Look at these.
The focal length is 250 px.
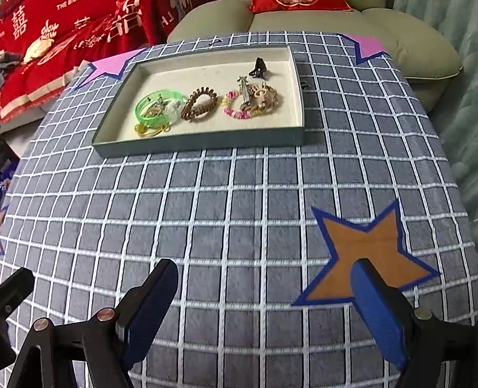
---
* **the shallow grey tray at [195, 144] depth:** 12.2 in
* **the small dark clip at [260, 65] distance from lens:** 14.3 in
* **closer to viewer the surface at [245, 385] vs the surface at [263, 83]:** the surface at [245, 385]
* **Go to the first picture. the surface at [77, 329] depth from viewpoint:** 2.6 in
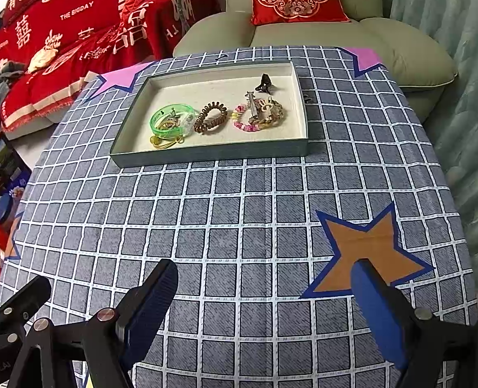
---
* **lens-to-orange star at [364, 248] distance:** 10.2 in
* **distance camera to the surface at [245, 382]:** 8.0 in
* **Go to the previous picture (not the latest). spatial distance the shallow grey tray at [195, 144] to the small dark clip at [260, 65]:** 6.8 in
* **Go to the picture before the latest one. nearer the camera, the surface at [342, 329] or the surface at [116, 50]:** the surface at [342, 329]
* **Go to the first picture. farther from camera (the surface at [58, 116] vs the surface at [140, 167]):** the surface at [58, 116]
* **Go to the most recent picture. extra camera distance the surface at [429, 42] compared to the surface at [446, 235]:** 14.0 in
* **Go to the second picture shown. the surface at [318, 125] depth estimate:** 14.4 in
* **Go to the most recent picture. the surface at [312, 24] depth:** 31.9 in
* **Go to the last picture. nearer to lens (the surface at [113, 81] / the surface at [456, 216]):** the surface at [456, 216]
